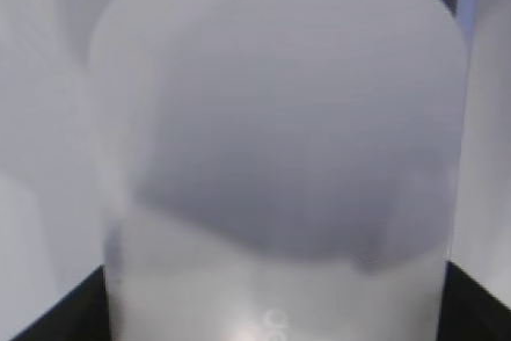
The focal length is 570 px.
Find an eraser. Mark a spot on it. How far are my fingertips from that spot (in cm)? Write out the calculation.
Where the fingertips would meet: at (272, 296), depth ~ 12.1 cm
Eraser: at (276, 186), depth ~ 9.6 cm
Forward = object depth - fingertip depth = 9.6 - 12.1 = -2.5 cm
Right of the fingertips ~ 0.1 cm
Down from the fingertips ~ -2.4 cm
Straight-line distance = sqrt(forward**2 + right**2 + down**2) = sqrt((-2.5)**2 + 0.1**2 + (-2.4)**2) = 3.5 cm
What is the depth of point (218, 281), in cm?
10.1
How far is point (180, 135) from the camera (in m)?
0.093
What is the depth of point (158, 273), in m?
0.100
